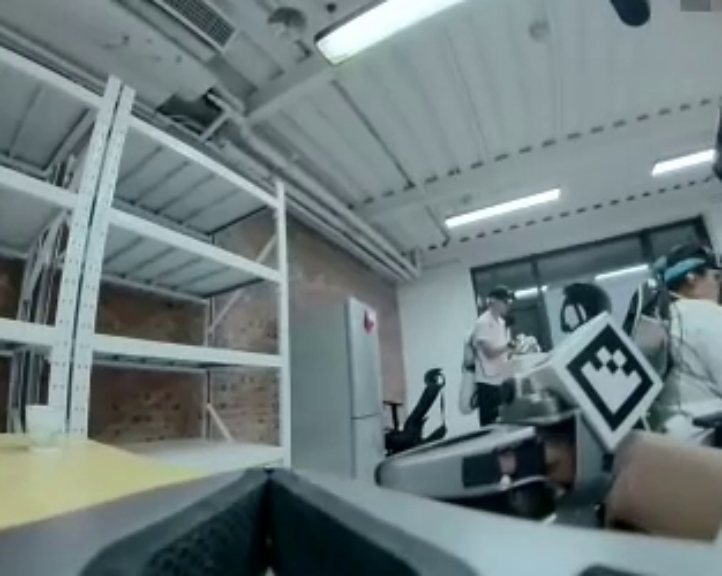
Looking at this photo, is pixel (x=439, y=328) or pixel (x=529, y=510) farther from where the picture was taken?
Answer:
I think pixel (x=439, y=328).
Depth of pixel (x=280, y=358) from the viewer?
Answer:
Maybe 154 cm.
Which one is closer up, pixel (x=206, y=461) or pixel (x=47, y=432)?
Answer:
Pixel (x=47, y=432) is in front.
